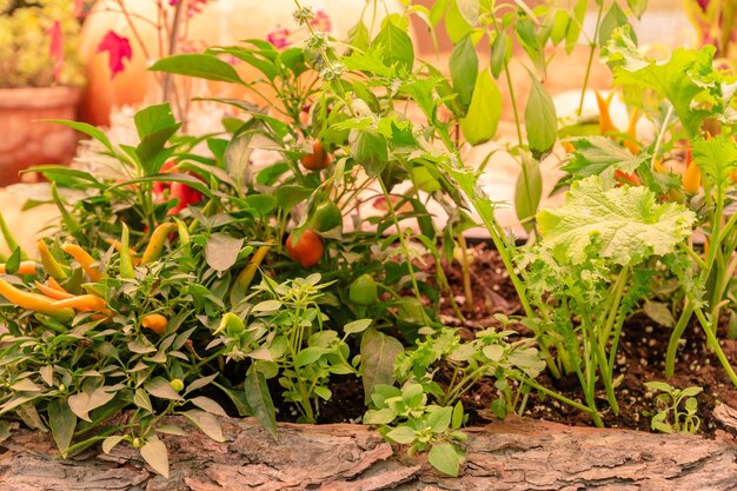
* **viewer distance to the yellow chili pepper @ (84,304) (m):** 0.71
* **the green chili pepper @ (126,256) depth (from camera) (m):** 0.73
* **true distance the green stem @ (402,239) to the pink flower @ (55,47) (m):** 0.68
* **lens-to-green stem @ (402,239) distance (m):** 0.77
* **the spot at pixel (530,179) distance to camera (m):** 0.86
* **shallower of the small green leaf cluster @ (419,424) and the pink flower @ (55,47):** small green leaf cluster
